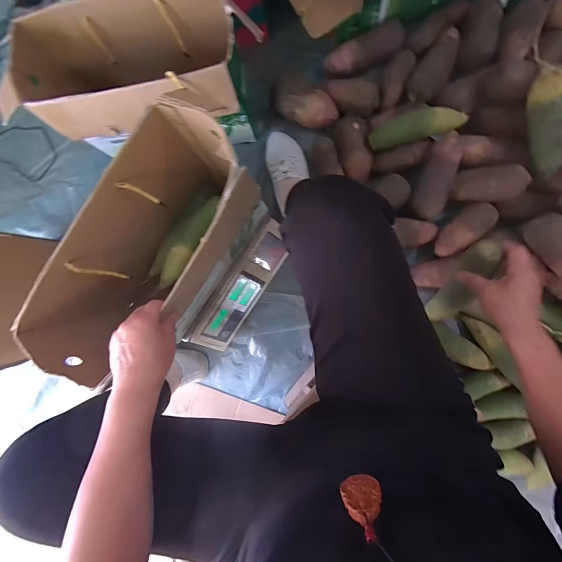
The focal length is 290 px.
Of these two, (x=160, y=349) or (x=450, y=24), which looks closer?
(x=160, y=349)

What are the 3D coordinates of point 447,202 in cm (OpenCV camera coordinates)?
(37.2, -17.5, 64.3)

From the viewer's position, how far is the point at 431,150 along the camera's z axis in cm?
59.8

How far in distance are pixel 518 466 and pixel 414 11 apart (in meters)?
0.994

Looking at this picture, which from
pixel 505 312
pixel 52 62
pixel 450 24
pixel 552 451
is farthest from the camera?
pixel 450 24

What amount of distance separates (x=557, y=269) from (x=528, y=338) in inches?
13.46

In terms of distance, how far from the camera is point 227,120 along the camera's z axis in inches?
23.80

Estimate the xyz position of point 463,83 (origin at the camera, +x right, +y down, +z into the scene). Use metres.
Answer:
(0.383, -0.415, 0.603)

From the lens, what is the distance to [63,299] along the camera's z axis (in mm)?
405

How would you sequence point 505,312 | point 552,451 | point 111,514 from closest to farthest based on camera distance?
point 111,514
point 552,451
point 505,312

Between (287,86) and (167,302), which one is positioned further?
(287,86)

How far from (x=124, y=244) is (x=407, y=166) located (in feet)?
1.925

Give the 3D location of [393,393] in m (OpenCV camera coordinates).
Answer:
(0.128, 0.128, 0.327)

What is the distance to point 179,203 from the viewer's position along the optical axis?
0.556m

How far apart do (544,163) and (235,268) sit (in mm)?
641

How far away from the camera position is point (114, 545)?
10.64 inches

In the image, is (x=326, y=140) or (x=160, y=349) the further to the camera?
(x=326, y=140)

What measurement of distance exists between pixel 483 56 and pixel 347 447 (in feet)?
2.631

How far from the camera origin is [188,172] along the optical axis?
537 millimetres

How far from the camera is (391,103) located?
656 mm

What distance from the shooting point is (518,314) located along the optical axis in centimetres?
36.8

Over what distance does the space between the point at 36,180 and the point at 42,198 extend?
5.7cm

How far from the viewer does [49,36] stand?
1.710 feet
